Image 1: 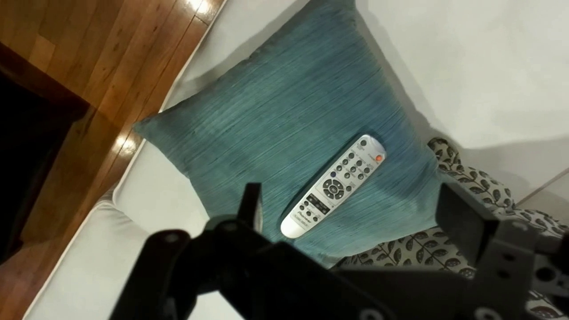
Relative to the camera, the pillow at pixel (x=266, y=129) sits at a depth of 0.409 m.
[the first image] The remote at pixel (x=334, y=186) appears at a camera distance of 0.409 m.
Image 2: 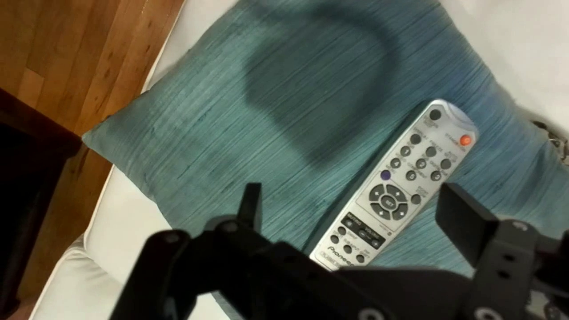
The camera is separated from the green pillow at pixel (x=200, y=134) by 0.259 m.
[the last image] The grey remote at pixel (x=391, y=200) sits 0.226 m from the camera.
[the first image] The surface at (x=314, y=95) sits 0.400 m from the camera.
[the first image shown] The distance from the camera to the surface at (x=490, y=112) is 0.511 m.
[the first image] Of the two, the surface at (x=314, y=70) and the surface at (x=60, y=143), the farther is the surface at (x=60, y=143).
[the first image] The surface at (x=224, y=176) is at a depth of 0.438 m.
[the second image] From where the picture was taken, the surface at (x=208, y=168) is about 0.262 m away.
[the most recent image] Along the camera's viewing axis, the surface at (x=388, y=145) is 0.233 m out.
